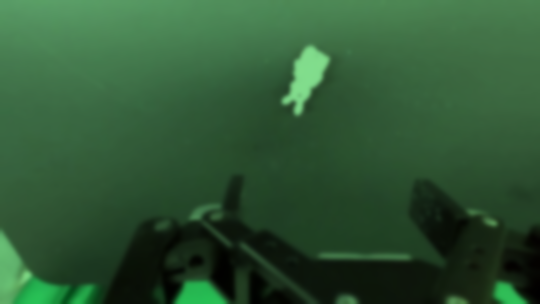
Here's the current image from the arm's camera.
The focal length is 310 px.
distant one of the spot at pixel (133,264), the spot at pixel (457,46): the spot at pixel (457,46)
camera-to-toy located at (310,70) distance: 43.7 cm
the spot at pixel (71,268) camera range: 69.0 cm
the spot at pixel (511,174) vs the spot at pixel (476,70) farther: the spot at pixel (511,174)
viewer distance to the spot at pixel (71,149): 54.0 cm
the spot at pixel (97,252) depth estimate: 66.4 cm
